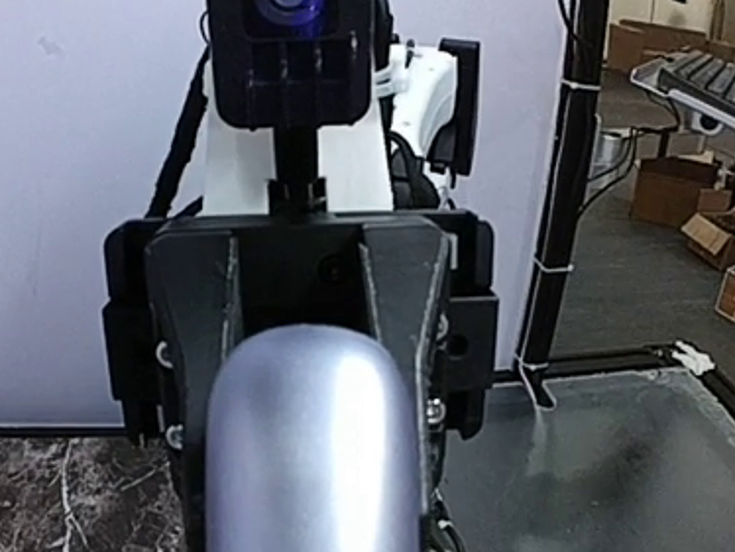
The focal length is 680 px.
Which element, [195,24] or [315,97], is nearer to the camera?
[315,97]

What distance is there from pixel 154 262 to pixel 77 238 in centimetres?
55.1

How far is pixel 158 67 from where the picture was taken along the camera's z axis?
57.6 centimetres

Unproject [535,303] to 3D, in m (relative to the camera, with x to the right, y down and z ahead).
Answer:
(0.192, 0.031, 0.754)

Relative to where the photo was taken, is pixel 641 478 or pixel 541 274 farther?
pixel 541 274

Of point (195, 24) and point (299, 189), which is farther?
point (195, 24)

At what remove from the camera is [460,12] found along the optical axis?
1.982 ft

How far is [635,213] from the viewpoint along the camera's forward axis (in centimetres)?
353.9

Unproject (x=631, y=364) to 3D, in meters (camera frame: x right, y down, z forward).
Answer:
(0.353, 0.116, 0.849)

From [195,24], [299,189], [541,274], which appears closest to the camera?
[299,189]

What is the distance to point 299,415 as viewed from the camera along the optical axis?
7.8 cm

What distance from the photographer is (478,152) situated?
0.68 m

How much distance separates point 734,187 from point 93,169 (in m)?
3.53

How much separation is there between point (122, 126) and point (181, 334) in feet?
1.74

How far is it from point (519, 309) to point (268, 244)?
2.142 feet

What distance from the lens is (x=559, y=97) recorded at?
2.169 feet

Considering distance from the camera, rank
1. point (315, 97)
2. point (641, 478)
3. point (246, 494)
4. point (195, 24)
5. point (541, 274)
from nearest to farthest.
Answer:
point (246, 494), point (315, 97), point (195, 24), point (641, 478), point (541, 274)

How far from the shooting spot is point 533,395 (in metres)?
0.77

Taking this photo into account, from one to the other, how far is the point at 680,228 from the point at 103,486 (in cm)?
349.8

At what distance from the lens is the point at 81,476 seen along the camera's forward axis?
23.54 inches

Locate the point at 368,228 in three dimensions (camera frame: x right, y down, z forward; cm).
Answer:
(0.0, -1.1, 15.4)

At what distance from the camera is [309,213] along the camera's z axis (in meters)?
0.17

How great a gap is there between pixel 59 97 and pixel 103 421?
14.86 inches
